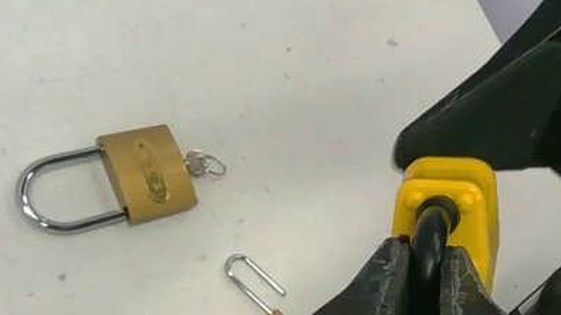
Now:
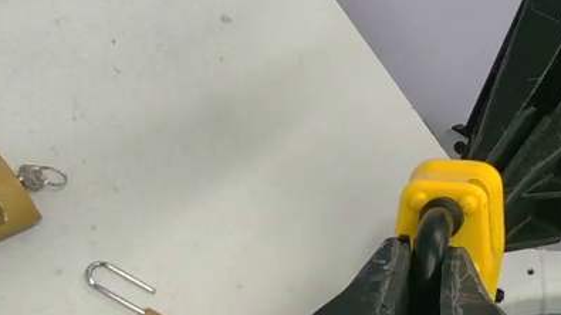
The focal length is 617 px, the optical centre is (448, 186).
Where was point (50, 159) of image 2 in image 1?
[215, 150]
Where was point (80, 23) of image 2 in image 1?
[262, 29]
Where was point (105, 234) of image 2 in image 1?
[250, 229]
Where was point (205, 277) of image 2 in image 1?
[333, 289]
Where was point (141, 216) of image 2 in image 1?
[285, 217]
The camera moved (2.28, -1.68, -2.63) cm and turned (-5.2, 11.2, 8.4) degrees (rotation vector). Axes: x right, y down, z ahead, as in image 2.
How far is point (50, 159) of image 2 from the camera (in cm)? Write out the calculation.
In image 1: (215, 150)
Lens distortion: small
Without the rotation = (215, 150) rotated by (5.2, -11.2, -8.4) degrees = (54, 135)
Shift in y = 135 − 159 = -24 px
Pixels from centre = 135 − 186 = -51 px
Depth = (focal length × move down − pixels from centre × move ahead) / shift = (617 × (-1.68) − (-51) × (-2.63)) / (-24) = (-1036.56 − 134.13) / (-24) = -1170.69 / (-24) = 48.8 cm
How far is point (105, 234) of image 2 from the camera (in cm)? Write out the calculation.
In image 1: (250, 229)
Lens distortion: small
Without the rotation = (250, 229) rotated by (5.2, -11.2, -8.4) degrees = (113, 214)
Shift in y = 214 − 234 = -20 px
Pixels from centre = 214 − 186 = 28 px
Depth = (focal length × move down − pixels from centre × move ahead) / shift = (617 × (-1.68) − 28 × (-2.63)) / (-20) = (-1036.56 − (-73.64)) / (-20) = -962.92 / (-20) = 48.1 cm
